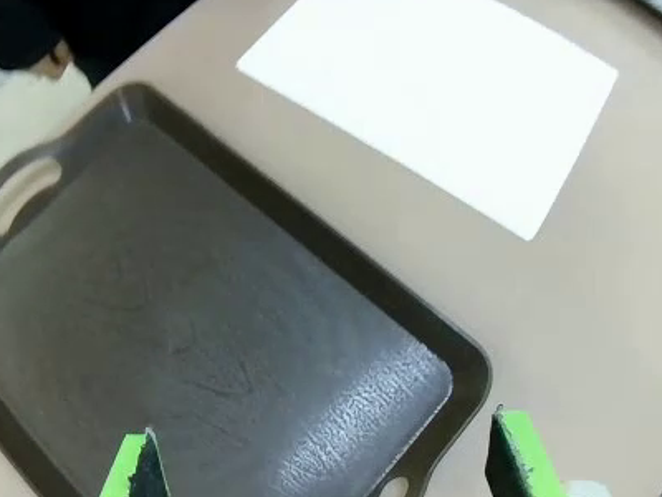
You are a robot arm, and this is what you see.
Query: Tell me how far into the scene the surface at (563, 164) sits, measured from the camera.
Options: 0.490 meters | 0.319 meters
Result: 0.490 meters
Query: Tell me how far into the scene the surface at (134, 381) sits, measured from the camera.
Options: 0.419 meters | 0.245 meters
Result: 0.419 meters
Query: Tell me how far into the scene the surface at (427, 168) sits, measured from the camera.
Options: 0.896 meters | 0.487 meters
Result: 0.487 meters
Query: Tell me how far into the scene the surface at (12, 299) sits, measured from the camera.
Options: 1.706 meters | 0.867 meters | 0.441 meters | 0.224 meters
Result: 0.441 meters
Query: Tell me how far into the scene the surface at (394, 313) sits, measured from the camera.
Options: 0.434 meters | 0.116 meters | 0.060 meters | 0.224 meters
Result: 0.434 meters
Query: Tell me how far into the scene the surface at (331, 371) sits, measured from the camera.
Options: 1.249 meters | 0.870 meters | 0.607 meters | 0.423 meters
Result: 0.423 meters
